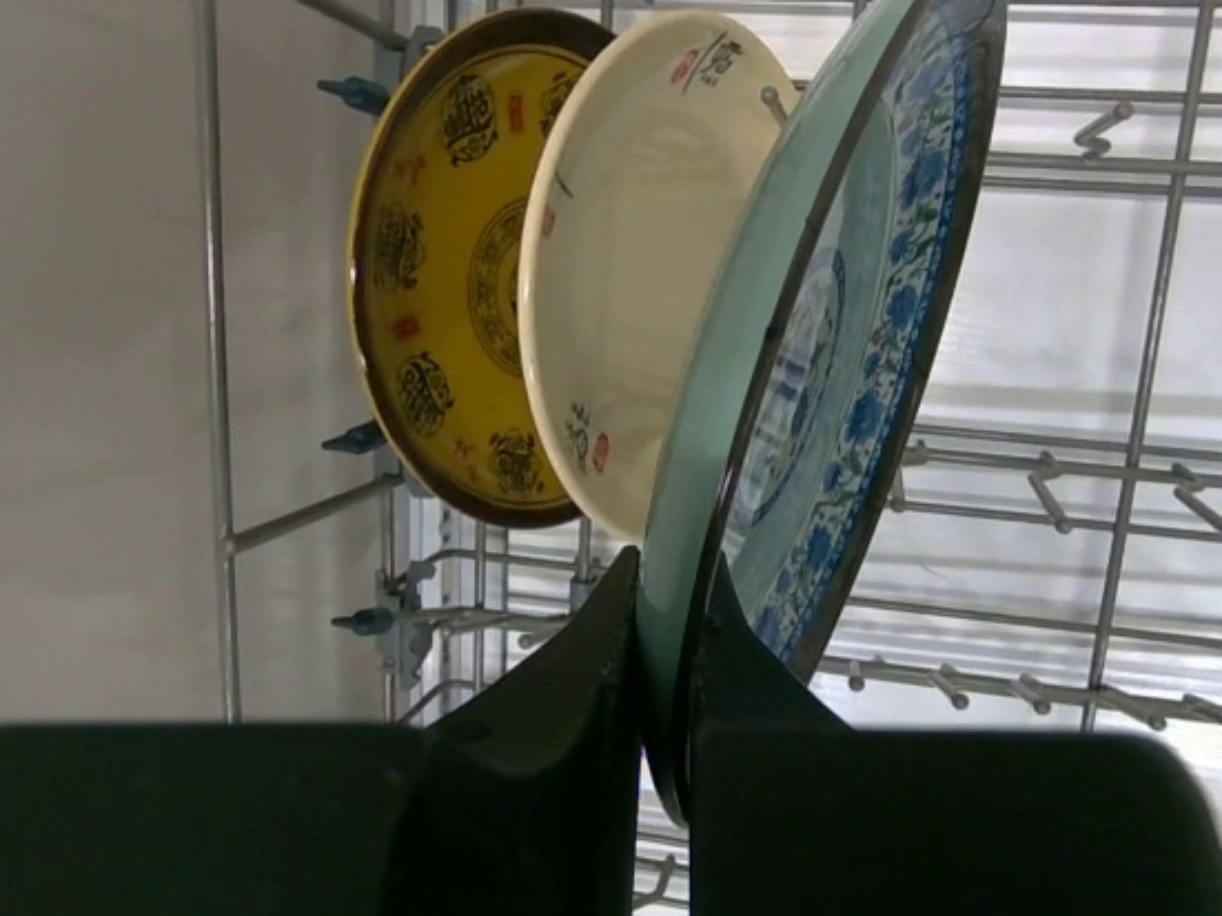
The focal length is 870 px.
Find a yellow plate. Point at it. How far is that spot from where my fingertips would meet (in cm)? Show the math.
Where the fingertips would meet: pixel (671, 562), depth ≈ 14.9 cm
Yellow plate: pixel (453, 156), depth ≈ 23.3 cm
Forward = object depth − fingertip depth = 23.3 − 14.9 = 8.4 cm
Right of the fingertips ≈ -6.2 cm
Down from the fingertips ≈ -10.0 cm
Total distance = √(forward² + right² + down²) = √(8.4² + (-6.2)² + (-10.0)²) = 14.5 cm
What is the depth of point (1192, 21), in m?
0.297
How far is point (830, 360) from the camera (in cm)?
18.8
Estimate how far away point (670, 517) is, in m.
0.101
